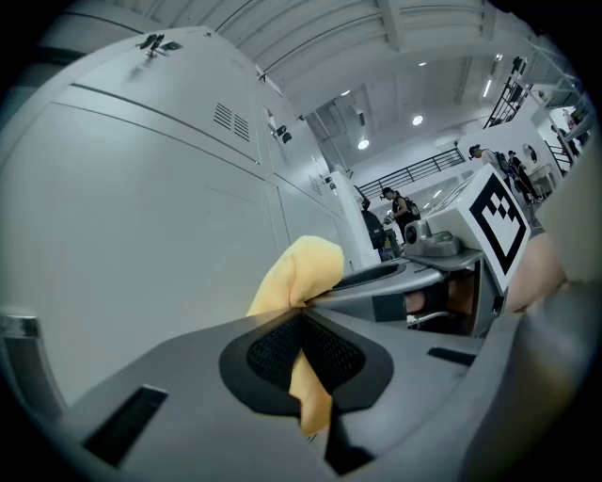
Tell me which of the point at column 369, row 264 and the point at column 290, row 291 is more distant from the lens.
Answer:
the point at column 369, row 264
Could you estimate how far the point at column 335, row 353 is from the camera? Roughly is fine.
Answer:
about 67 millimetres
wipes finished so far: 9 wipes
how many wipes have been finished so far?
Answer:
9 wipes have been finished so far.
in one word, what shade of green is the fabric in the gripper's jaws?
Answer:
yellow
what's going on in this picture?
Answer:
a gripper is holding something soft next to a large pale cabinet, with people standing in the background of a bright indoor space.
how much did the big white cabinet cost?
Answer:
i can't tell its price from the photo.
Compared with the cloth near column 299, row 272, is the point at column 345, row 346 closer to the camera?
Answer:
yep
